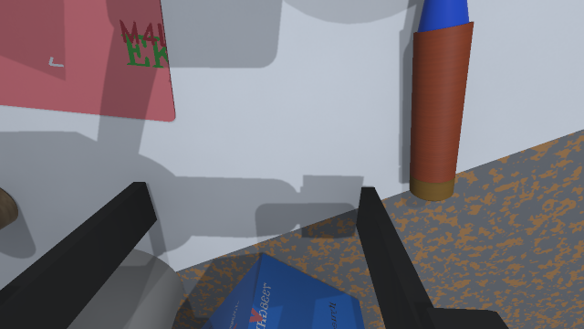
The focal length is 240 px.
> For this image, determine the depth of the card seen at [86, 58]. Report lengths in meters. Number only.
0.10
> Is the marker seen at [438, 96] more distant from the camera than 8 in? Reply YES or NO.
NO
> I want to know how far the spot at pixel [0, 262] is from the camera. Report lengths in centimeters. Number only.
16
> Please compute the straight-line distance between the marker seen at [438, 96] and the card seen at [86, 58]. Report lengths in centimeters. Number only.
13
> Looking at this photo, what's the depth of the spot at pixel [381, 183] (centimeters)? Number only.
12
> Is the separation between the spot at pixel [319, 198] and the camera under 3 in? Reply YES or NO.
NO
